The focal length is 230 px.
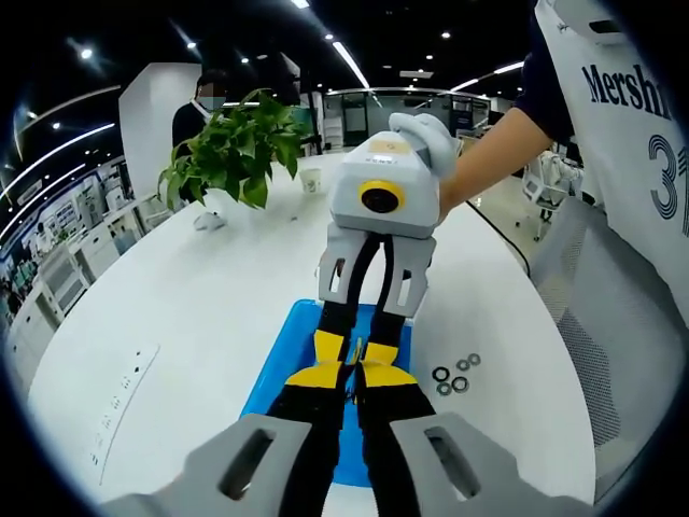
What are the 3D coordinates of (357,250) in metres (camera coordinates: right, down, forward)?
(0.007, -0.007, 0.172)

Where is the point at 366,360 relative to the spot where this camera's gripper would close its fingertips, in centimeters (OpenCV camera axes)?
(0.8, 0.8, 2.5)

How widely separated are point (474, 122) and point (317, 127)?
5.338 metres

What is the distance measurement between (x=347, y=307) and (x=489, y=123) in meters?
5.412

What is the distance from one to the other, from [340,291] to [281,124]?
1.511 ft

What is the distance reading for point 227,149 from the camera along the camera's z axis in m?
0.370

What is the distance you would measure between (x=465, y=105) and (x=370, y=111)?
2.675m

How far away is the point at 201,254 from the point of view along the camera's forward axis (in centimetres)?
46.2

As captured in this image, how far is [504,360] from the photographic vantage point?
19.8 cm

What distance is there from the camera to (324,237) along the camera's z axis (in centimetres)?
47.0

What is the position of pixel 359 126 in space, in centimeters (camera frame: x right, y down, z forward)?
(27.5, -372.8, 557.8)

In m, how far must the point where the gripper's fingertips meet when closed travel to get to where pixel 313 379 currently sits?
0.034

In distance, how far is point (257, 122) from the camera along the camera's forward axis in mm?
448

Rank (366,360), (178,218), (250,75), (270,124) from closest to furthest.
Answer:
(366,360) < (270,124) < (178,218) < (250,75)

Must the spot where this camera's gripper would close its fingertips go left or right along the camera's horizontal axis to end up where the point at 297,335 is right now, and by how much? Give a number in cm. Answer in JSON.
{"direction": "left", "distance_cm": 5.9}

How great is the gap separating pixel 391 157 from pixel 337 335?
11.9 centimetres

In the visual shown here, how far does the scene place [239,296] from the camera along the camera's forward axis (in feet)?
1.091

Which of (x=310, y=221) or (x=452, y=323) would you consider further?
(x=310, y=221)

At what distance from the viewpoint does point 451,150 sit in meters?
0.127

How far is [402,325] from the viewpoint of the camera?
148 mm

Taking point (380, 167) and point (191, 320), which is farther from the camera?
point (191, 320)

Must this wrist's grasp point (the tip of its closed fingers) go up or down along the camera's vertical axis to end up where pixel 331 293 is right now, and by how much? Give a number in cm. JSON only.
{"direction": "up", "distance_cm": 3.4}

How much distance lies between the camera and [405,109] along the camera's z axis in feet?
16.747

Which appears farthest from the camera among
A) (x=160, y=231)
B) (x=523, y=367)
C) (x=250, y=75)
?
(x=250, y=75)

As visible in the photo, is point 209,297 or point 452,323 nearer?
point 452,323

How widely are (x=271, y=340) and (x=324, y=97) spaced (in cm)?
685.5

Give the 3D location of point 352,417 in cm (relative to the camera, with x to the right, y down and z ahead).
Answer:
(0.3, 14.5, 17.5)
